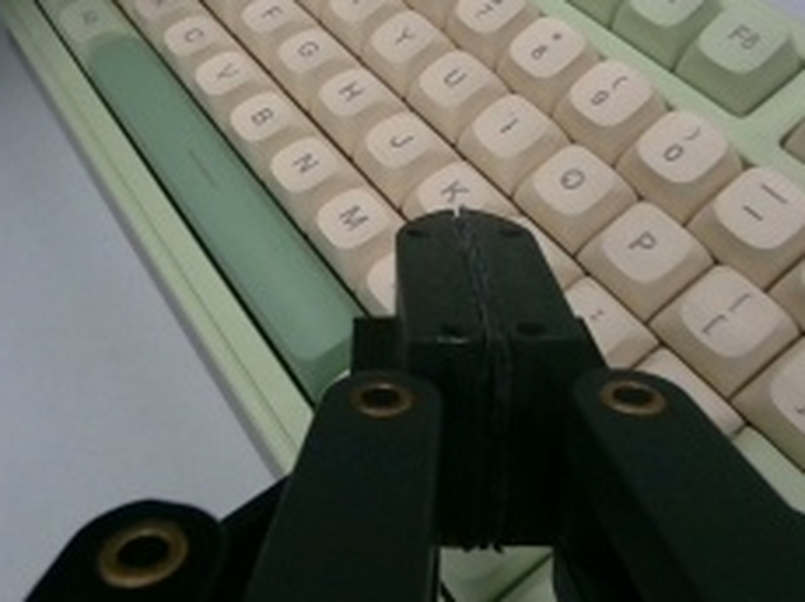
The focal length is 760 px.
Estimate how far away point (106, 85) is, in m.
0.196
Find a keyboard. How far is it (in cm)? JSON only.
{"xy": [362, 40], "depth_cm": 18.7}
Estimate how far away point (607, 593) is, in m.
0.062
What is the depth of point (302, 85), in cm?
18.1
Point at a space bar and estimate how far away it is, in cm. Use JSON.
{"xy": [292, 292], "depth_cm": 15.2}
